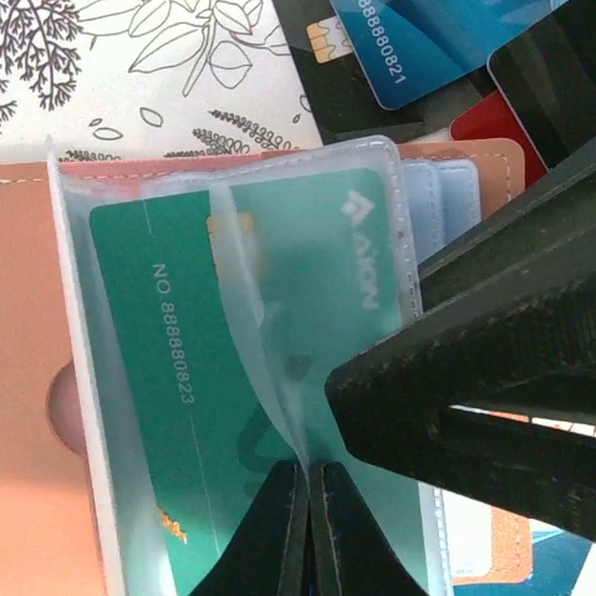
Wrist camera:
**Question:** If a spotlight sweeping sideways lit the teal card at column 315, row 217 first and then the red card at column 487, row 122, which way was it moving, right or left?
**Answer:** right

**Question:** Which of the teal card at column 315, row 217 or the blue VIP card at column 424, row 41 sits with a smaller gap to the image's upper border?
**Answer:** the blue VIP card

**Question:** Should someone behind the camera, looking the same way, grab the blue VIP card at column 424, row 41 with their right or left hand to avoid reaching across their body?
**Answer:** right

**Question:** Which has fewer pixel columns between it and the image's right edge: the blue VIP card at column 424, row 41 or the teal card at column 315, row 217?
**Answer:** the blue VIP card

